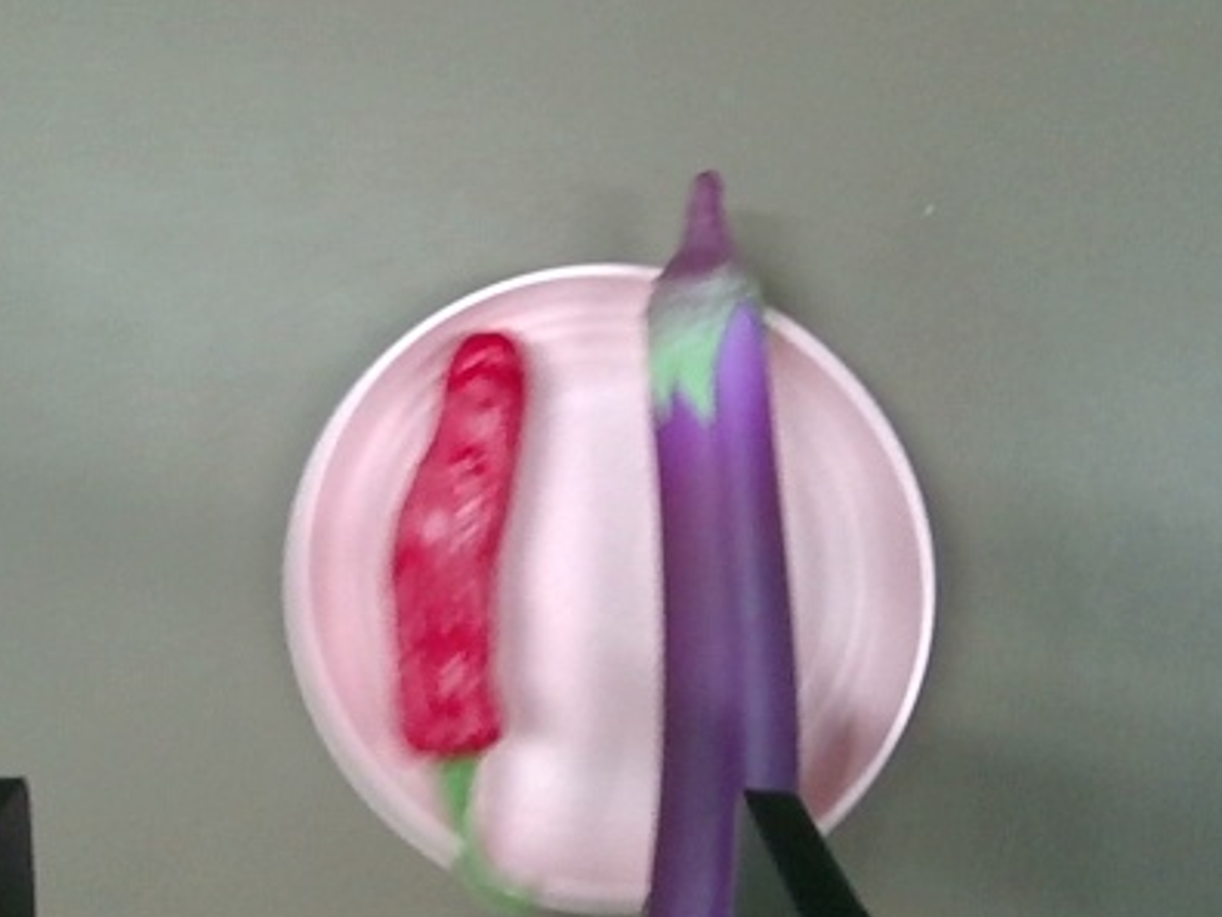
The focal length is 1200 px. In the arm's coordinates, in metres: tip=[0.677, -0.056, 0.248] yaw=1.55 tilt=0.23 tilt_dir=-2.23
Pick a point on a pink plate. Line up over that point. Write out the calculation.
Pink plate: at (575, 578)
Where the gripper would land: (564, 623)
Error right in the picture ≈ 0.004 m
Error up in the picture ≈ 0.015 m
Picture right, in the arm's axes = (cos(yaw), sin(yaw)) = (cos(1.55), sin(1.55)) = (0.021, 1.000)
Picture up, in the arm's axes = (-sin(yaw), cos(yaw)) = (-1.000, 0.021)
Move = error right * picture right + error up * picture up = 0.004 * (0.021, 1.000) + 0.015 * (-1.000, 0.021) = (-0.015, 0.004) m
New position = tip + move = (0.677, -0.056) + (-0.015, 0.004) = (0.662, -0.052) m
Length of the move = sqrt((-0.015)^2 + 0.004^2) = 0.016 m
Lined up before moving (within 0.02 m)? 0.016 < 0.02, so yes
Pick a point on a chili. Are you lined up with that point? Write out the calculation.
Chili: at (458, 548)
Where the gripper would land: (564, 623)
Error right in the picture ≈ -0.030 m
Error up in the picture ≈ 0.027 m
Picture right, in the arm's axes = (cos(yaw), sin(yaw)) = (cos(1.55), sin(1.55)) = (0.021, 1.000)
Picture up, in the arm's axes = (-sin(yaw), cos(yaw)) = (-1.000, 0.021)
Move = error right * picture right + error up * picture up = -0.030 * (0.021, 1.000) + 0.027 * (-1.000, 0.021) = (-0.028, -0.029) m
New position = tip + move = (0.677, -0.056) + (-0.028, -0.029) = (0.649, -0.085) m
Length of the move = sqrt((-0.028)^2 + (-0.029)^2) = 0.040 m
Lined up (within 0.02 m)? 0.040 >= 0.02, so no
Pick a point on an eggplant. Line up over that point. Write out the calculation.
Eggplant: at (723, 609)
Where the gripper would land: (564, 623)
Error right in the picture ≈ 0.051 m
Error up in the picture ≈ 0.013 m
Picture right, in the arm's axes = (cos(yaw), sin(yaw)) = (cos(1.55), sin(1.55)) = (0.021, 1.000)
Picture up, in the arm's axes = (-sin(yaw), cos(yaw)) = (-1.000, 0.021)
Move = error right * picture right + error up * picture up = 0.051 * (0.021, 1.000) + 0.013 * (-1.000, 0.021) = (-0.012, 0.051) m
New position = tip + move = (0.677, -0.056) + (-0.012, 0.051) = (0.665, -0.005) m
Length of the move = sqrt((-0.012)^2 + 0.051^2) = 0.052 m
Lined up before moving (within 0.02 m)? 0.052 >= 0.02, so no
